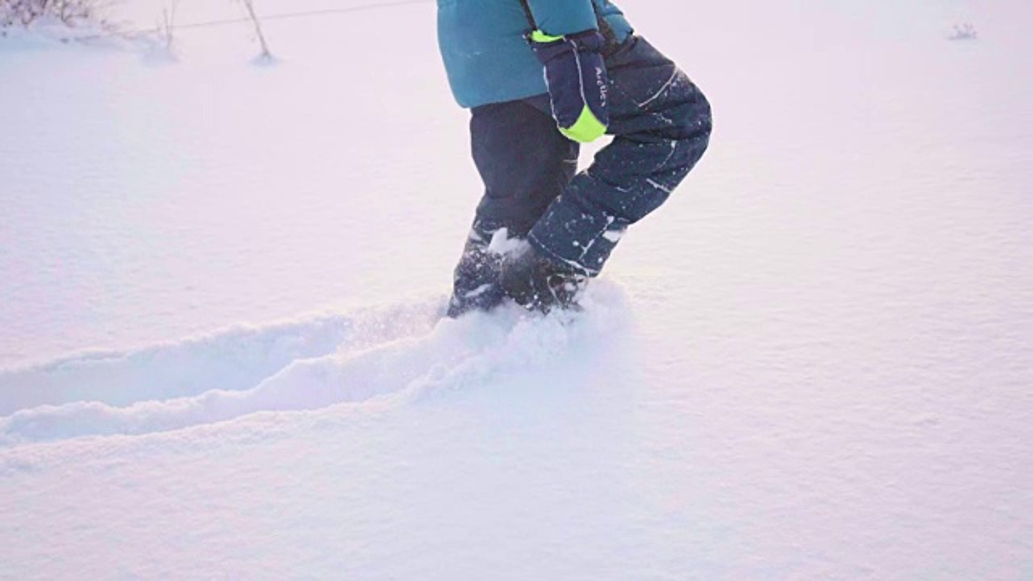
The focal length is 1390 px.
In real life, the black glove is about 0.20 m long.
A gripper closing on the black glove needs an opening of about 0.11 m.
From the viewpoint of this photo, the black glove is 2.55 m away.
